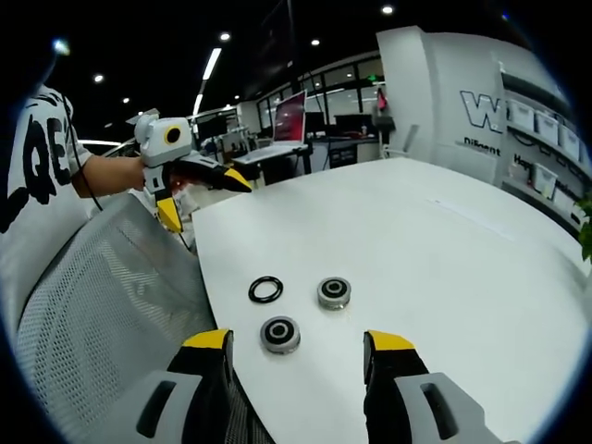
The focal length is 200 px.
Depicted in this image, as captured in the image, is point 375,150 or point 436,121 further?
point 375,150

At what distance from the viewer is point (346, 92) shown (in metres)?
2.92

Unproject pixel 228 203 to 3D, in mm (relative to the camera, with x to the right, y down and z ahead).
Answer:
(-211, -95, 558)

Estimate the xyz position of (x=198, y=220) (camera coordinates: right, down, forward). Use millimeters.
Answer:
(-273, -41, 487)

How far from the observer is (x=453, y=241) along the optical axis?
294 millimetres

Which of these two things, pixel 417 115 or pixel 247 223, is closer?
pixel 247 223

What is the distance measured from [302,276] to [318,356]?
0.406 feet

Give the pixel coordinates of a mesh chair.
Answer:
(102, 314)

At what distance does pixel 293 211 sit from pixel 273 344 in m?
0.33

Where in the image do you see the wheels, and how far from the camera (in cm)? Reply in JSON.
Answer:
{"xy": [279, 334], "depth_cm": 18.2}

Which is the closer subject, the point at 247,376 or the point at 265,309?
the point at 247,376

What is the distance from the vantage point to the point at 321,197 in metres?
0.52

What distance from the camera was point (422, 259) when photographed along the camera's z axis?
27.1cm

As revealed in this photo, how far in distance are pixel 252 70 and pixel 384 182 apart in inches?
159.44

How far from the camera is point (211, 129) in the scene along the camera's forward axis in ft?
8.83

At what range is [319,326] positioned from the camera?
0.669 ft

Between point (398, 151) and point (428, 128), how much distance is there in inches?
19.97

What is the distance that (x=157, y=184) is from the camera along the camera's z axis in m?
0.22

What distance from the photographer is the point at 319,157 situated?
6.181 ft
